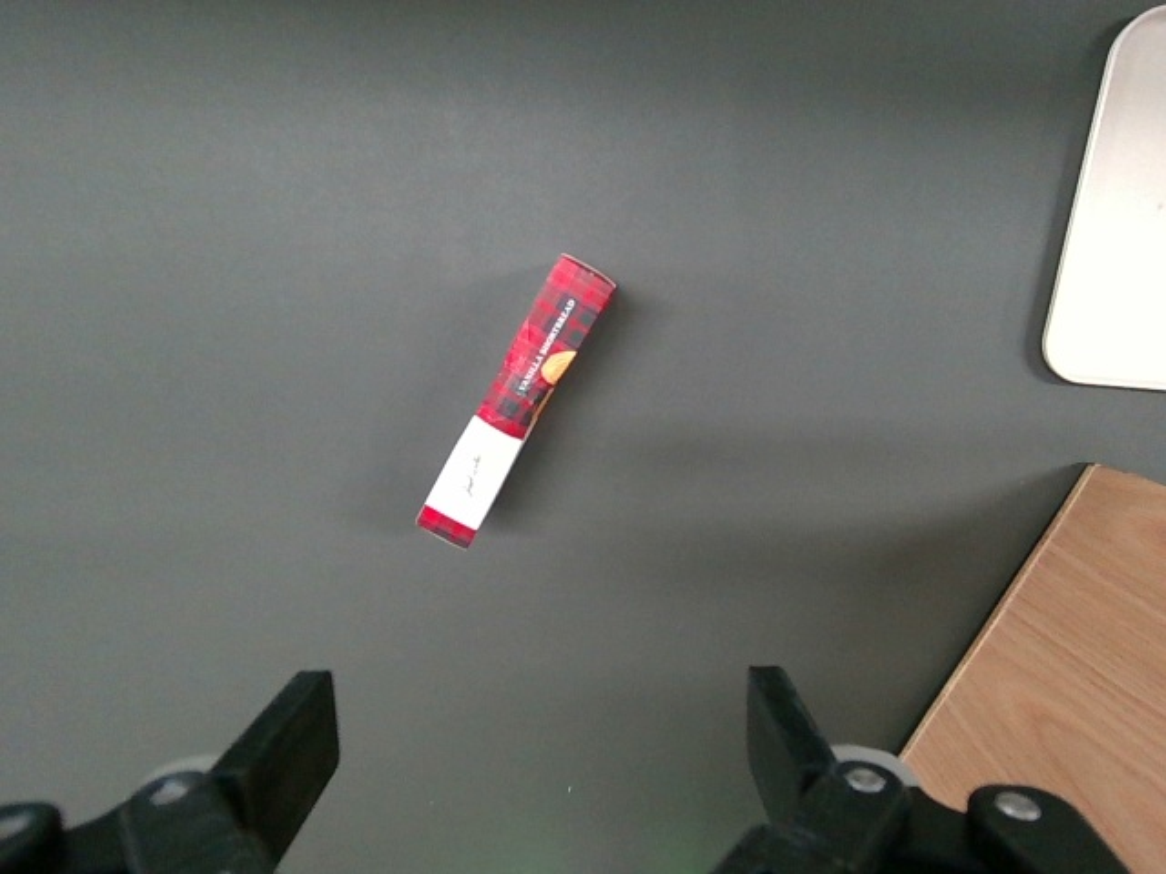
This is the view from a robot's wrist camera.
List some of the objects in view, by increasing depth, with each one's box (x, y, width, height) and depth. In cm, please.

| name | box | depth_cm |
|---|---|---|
| red white rectangular box | [417, 255, 199, 293] | 46.5 |
| wooden board | [902, 466, 264, 406] | 52.0 |
| white plastic tray | [1044, 5, 122, 385] | 55.6 |

